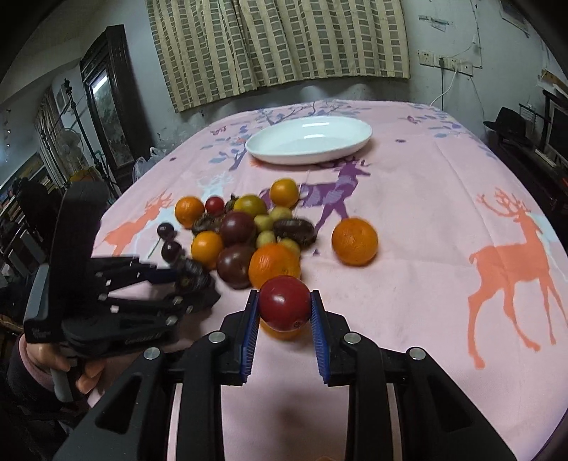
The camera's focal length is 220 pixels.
Camera distance of point [361, 63] in mm?
705 mm
Please tell me the depth of point [347, 402] as seen from the camera. Report lengths in mm.
112 mm
which is nearer, point [116, 226] or point [364, 85]
point [116, 226]
point [349, 115] further than 300 mm from cam
Yes or no?
yes
Quick one: depth of point [142, 238] in mm?
307 mm
